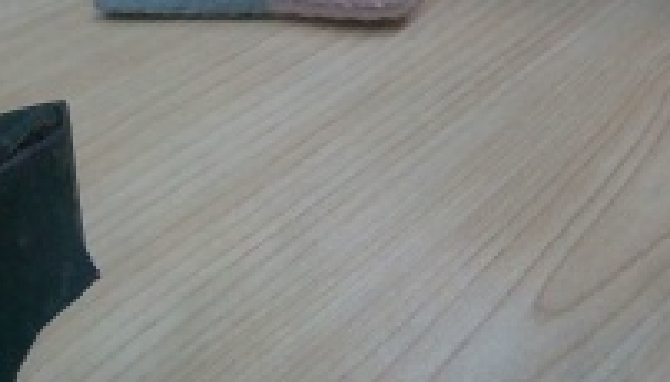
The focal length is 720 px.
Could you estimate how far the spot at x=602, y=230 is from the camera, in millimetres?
It's roughly 163 millimetres from the lens.
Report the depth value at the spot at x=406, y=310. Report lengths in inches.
Somewhere near 6.1 inches.
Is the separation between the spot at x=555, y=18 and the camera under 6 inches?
no
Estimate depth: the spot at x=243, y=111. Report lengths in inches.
I'd estimate 8.2 inches.
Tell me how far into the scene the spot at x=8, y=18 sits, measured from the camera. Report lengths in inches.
Roughly 10.5 inches.
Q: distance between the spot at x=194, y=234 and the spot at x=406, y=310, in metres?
Somewhere around 0.056 metres.
